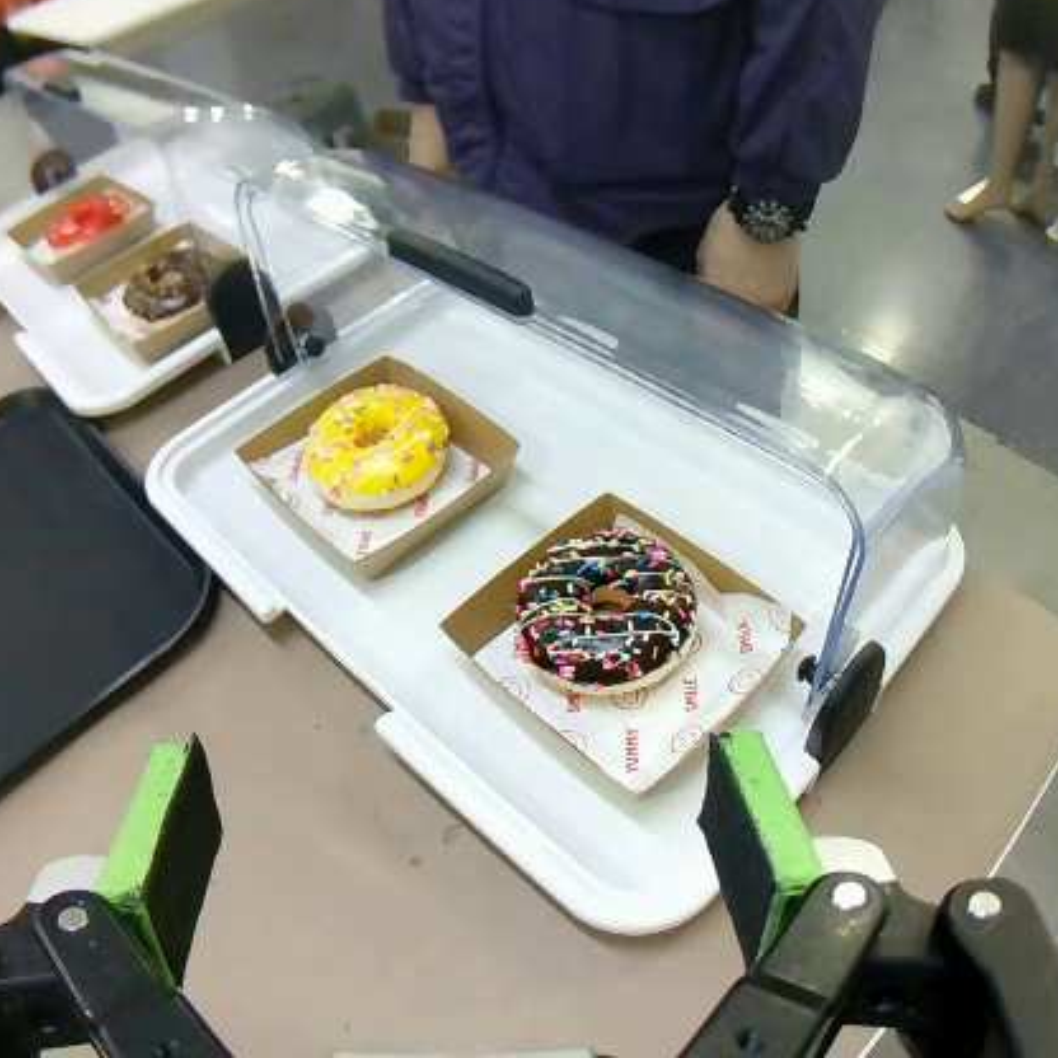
Q: To guide a person at the camera from the yellow donut at (x=377, y=448) to the sprinkled chocolate donut at (x=609, y=601), do I say go left or right?
A: right
Q: Where, right or left, would the black tray at (x=3, y=581) be in a left-right mirrored copy of the picture?
A: right
Q: If you stood in front of the camera, facing it, which way, left or right, would you turn your head to look straight at the black tray at (x=3, y=581)?
A: right
Q: Which direction, left or right, must x grow across the image so that the yellow donut at (x=377, y=448) gets a smaller x than the sprinkled chocolate donut at (x=609, y=601)?
A: right
